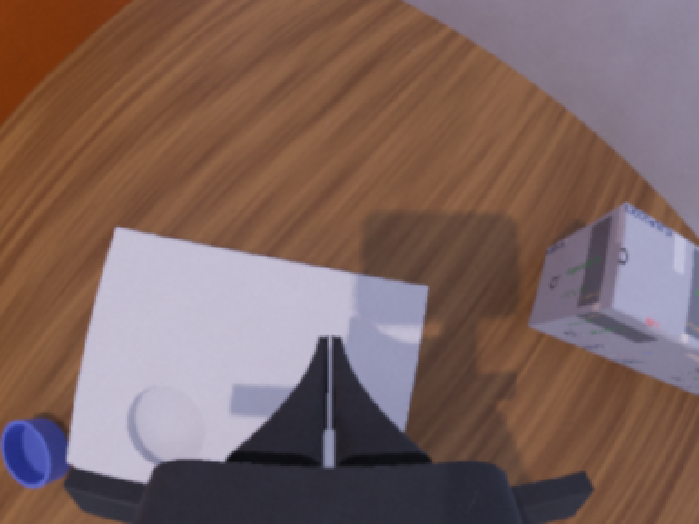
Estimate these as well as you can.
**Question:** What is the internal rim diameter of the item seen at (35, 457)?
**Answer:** About 1 inch.

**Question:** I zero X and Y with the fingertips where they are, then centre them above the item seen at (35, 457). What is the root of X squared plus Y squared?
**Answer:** About 6 inches.

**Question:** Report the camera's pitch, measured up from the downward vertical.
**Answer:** About 14°.

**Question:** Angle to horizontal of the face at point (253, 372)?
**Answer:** About 0°.

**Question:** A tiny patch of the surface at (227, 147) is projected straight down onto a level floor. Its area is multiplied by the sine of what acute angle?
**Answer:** About 90°.

